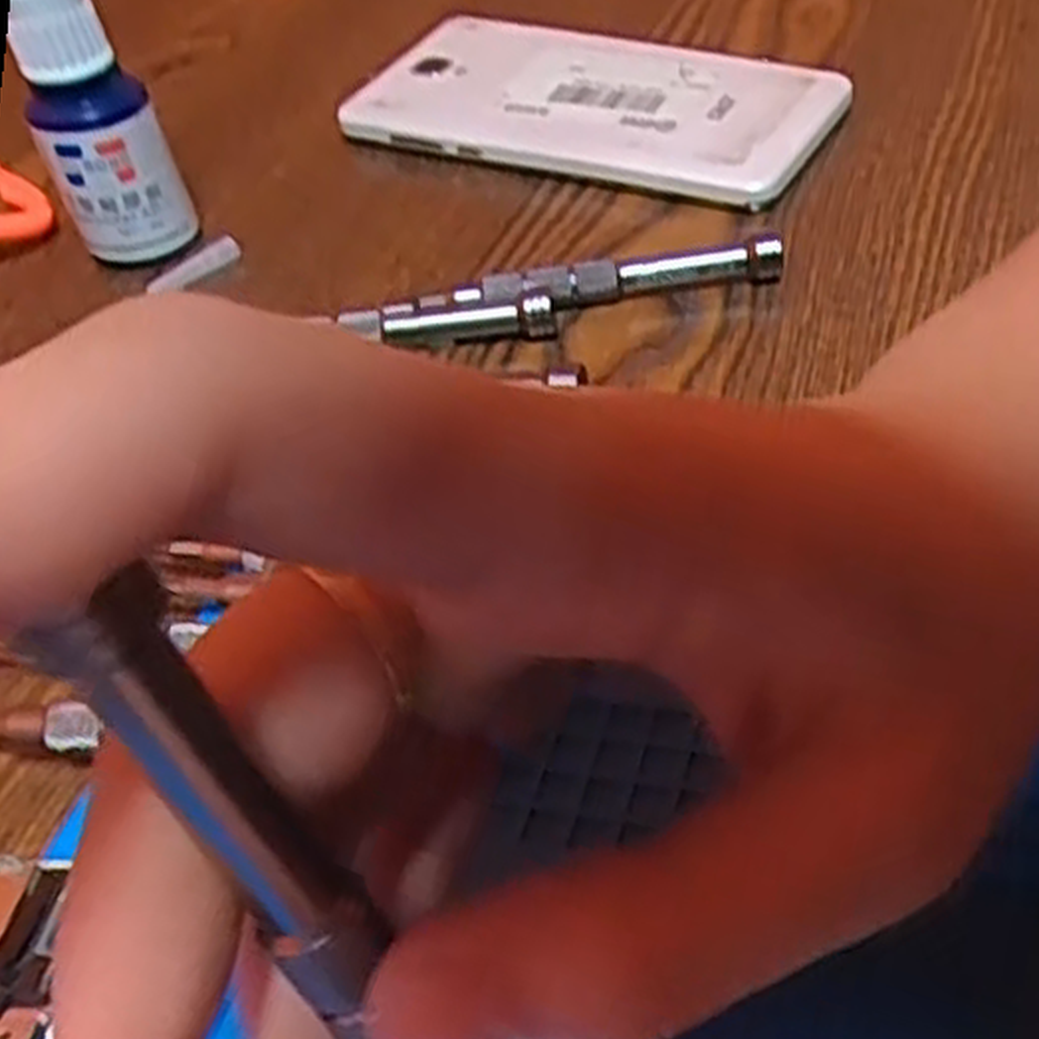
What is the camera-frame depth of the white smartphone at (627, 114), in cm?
36.4
